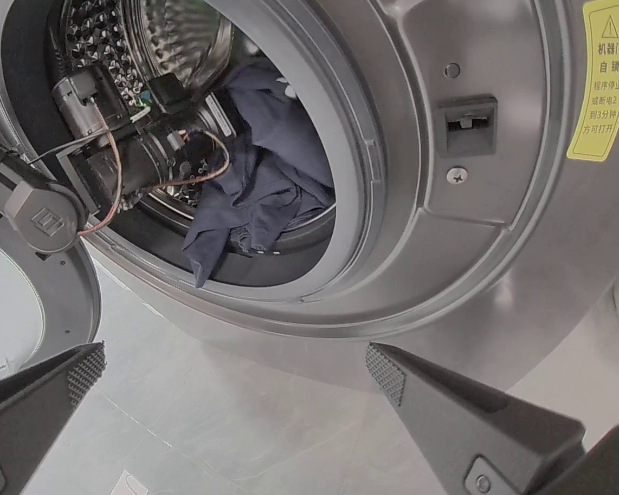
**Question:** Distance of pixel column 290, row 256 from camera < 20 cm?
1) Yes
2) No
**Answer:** 2

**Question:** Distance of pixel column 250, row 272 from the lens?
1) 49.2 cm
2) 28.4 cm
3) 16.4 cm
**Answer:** 2

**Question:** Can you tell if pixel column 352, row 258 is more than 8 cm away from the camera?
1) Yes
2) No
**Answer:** 1

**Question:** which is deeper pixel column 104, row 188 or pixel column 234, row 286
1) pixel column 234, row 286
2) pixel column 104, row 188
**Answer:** 1

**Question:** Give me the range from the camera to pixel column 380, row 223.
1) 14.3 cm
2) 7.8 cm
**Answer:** 1

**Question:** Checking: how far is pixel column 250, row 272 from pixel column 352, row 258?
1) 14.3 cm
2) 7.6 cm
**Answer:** 1

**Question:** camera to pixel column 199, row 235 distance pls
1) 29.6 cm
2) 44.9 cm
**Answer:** 1

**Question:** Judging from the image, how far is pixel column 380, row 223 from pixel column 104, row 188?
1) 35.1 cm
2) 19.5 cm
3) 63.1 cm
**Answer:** 2

